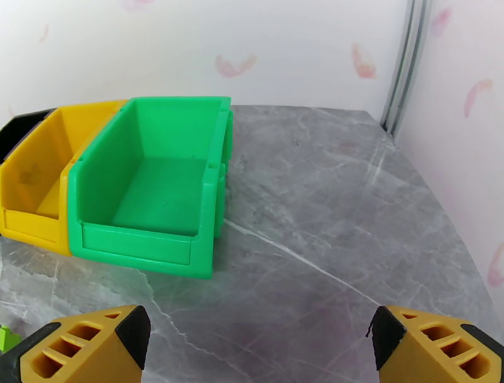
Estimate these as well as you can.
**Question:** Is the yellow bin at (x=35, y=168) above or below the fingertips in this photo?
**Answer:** above

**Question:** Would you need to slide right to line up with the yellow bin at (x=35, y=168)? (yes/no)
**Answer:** no

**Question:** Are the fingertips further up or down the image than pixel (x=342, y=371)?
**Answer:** up

